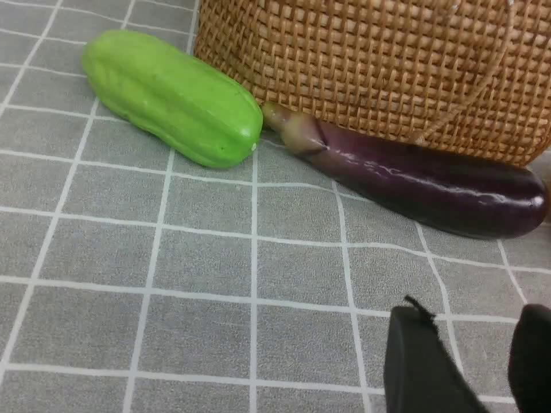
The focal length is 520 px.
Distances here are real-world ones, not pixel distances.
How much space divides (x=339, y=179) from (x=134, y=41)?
145 millimetres

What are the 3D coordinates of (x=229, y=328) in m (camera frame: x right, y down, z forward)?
(-0.020, 0.054, 0.228)

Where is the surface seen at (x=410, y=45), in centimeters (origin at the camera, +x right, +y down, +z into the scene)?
(7.2, -8.6, 27.9)

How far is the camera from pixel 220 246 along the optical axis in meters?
0.261

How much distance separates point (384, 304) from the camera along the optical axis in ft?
0.848

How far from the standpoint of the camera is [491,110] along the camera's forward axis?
1.012 ft

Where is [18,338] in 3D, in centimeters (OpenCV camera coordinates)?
(-10.1, 5.2, 20.3)

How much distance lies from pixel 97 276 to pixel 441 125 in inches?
8.37

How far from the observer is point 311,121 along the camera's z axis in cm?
30.5

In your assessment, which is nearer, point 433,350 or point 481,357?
point 433,350

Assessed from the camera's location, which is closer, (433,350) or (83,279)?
(433,350)

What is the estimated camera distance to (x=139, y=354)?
210 mm

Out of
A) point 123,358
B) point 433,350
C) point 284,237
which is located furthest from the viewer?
point 284,237

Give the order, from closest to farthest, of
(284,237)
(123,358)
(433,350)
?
1. (433,350)
2. (123,358)
3. (284,237)

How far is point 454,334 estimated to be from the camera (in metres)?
0.255

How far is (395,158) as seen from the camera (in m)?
0.292

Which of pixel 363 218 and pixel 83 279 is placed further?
pixel 363 218

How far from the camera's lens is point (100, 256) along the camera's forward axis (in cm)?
24.0

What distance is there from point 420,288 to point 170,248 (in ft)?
0.428

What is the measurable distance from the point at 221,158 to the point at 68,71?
0.132 m

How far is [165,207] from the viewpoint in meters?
0.272

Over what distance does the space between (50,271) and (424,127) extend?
0.220 m

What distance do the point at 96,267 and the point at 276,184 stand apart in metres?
0.115
